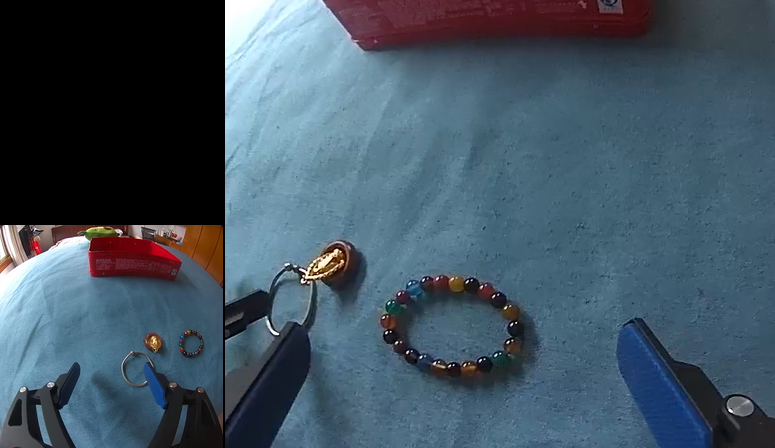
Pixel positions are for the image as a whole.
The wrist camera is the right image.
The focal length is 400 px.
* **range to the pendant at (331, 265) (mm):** 219
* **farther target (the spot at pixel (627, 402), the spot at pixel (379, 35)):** spot at pixel (379, 35)
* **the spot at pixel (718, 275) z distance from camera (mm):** 162
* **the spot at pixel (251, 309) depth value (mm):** 198
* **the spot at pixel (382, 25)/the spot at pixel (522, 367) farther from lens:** spot at pixel (382, 25)
